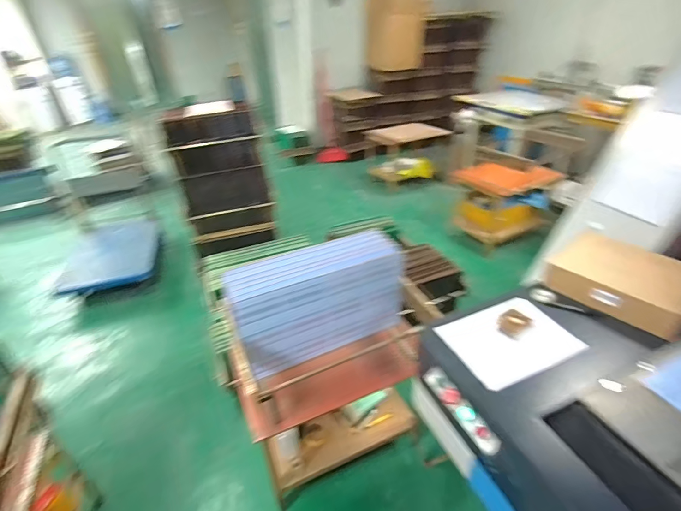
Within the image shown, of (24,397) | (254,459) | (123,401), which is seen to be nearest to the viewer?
(24,397)

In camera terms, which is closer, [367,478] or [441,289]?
[367,478]

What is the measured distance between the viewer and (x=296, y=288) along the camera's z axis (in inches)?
49.55

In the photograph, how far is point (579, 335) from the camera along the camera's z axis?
101.7cm

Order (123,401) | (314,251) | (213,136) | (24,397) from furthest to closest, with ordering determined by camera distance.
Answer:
(213,136) > (123,401) > (314,251) > (24,397)

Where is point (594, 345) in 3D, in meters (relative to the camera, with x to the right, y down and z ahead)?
(0.693, 0.244, 0.997)

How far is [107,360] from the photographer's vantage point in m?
2.148

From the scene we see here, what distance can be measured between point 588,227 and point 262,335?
1.215m

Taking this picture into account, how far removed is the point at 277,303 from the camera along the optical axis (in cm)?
122.9

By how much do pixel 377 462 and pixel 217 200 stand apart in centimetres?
166.7

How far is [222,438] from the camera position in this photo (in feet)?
5.392

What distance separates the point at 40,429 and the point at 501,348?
1.351 meters

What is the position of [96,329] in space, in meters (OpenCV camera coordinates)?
(-1.565, 0.475, 2.351)

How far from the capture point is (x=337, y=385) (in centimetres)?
121.4

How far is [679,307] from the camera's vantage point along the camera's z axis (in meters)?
0.887

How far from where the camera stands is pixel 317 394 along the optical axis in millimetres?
1188

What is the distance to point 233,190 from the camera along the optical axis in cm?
225.6

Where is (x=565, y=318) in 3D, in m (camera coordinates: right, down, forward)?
(0.639, 0.179, 1.039)

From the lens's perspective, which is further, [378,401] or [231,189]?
[231,189]

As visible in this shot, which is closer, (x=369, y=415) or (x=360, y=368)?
(x=360, y=368)

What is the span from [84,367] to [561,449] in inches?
92.74

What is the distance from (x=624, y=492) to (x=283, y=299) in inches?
37.77

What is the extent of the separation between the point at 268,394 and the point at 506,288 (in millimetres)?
1617
